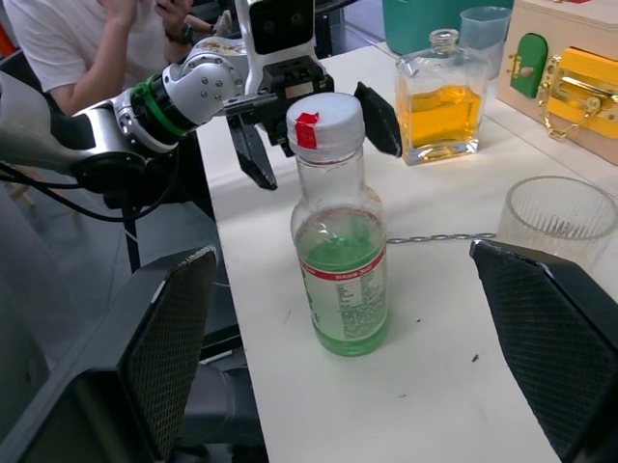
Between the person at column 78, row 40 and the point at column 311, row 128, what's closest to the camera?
The point at column 311, row 128 is closest.

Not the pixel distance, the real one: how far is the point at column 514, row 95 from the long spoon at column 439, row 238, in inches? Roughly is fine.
Somewhere around 11 in.

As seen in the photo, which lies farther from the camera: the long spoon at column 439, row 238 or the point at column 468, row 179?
Probably the point at column 468, row 179.

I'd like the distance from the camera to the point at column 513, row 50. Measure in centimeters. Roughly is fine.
49 cm from the camera.

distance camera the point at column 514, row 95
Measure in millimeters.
I'd estimate 511 mm.

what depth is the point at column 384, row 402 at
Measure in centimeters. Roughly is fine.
27 cm from the camera.

